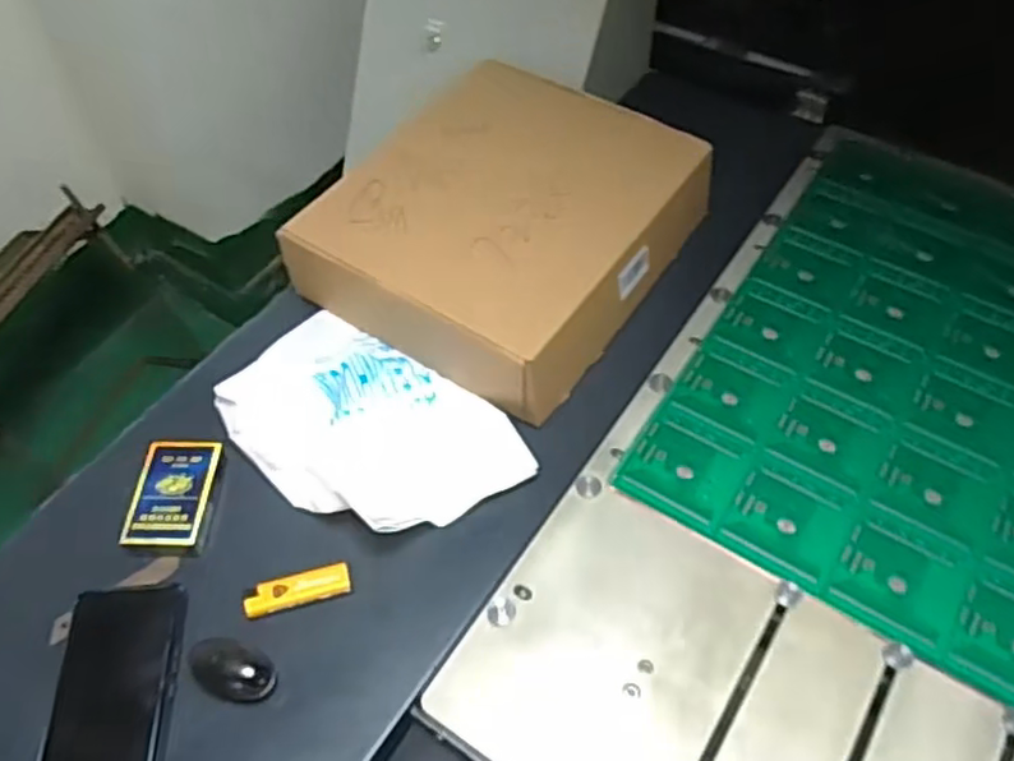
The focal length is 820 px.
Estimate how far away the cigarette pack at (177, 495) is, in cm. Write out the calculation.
Endpoints: (187, 440), (157, 549)
True span ≈ 8.8 cm
Apparent span = √((187 − 157)² + (549 − 440)²) = 113 px
Distance = focal length × true span ÷ apparent span = 820 × 8.8 ÷ 113 = 63.9 cm
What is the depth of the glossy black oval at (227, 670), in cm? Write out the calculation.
Endpoints: (190, 651), (273, 690)
True span ≈ 6.2 cm
Apparent span = √((273 − 190)² + (690 − 651)²) = 92 px
Distance = focal length × true span ÷ apparent span = 820 × 6.2 ÷ 92 = 55.3 cm
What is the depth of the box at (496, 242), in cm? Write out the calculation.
Endpoints: (280, 245), (711, 147)
True span ≈ 41.2 cm
Apparent span = √((711 − 280)² + (245 − 147)²) = 442 px
Distance = focal length × true span ÷ apparent span = 820 × 41.2 ÷ 442 = 76.4 cm
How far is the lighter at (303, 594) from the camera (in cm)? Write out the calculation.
Endpoints: (242, 605), (350, 575)
True span ≈ 8.2 cm
Apparent span = √((350 − 242)² + (605 − 575)²) = 112 px
Distance = focal length × true span ÷ apparent span = 820 × 8.2 ÷ 112 = 60.0 cm
